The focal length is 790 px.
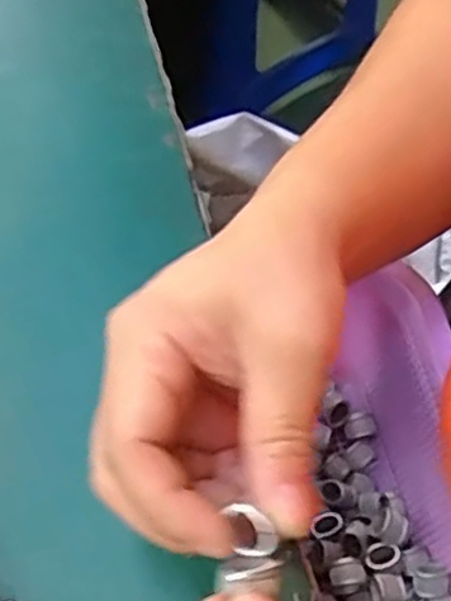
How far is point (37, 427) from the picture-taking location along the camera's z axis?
0.319 meters

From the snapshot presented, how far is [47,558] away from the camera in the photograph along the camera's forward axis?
0.285 metres

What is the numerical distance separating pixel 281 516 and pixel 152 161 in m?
0.213

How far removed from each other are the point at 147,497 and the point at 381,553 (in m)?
0.192

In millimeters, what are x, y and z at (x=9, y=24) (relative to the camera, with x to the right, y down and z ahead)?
(-114, -141, 430)

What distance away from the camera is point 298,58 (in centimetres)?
130.4

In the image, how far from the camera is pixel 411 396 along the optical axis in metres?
0.396

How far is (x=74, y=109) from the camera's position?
1.329 feet

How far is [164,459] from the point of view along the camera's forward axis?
0.712 feet

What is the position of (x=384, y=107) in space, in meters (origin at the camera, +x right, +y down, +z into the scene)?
(0.056, -0.067, 0.297)

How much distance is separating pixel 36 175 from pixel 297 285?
0.618ft

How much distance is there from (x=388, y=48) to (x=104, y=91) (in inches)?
5.78

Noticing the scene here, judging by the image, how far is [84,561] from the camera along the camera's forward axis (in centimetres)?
28.4

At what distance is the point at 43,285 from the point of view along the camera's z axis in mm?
352

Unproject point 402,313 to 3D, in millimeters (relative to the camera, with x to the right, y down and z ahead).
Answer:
(85, 8, 390)

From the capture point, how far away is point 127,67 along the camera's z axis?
41.5 centimetres
